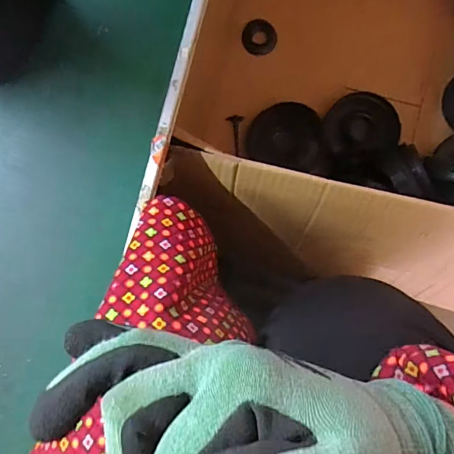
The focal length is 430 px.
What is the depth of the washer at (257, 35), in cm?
75.4
